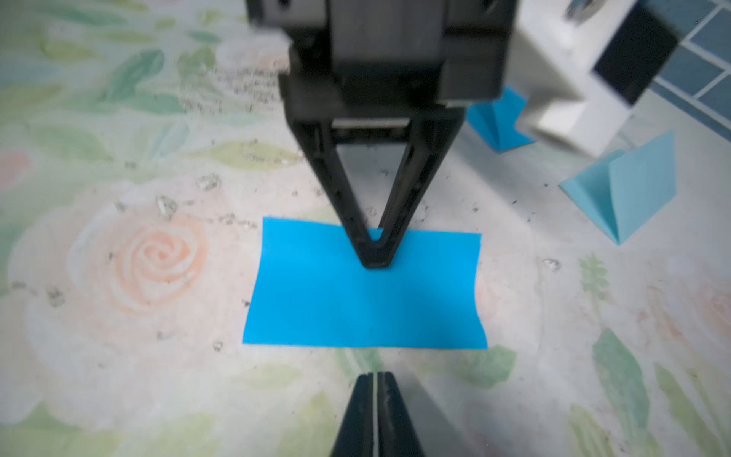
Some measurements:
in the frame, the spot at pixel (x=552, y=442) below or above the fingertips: Below.
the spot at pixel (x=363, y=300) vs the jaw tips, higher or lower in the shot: Higher.
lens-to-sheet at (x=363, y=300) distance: 5 inches.
